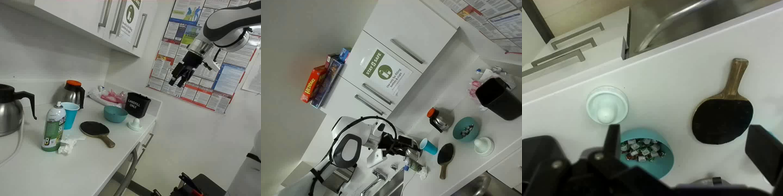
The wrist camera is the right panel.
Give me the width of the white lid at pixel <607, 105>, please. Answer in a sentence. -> A gripper closing on the white lid at pixel <607, 105> needs an opening of about 9.9 cm.
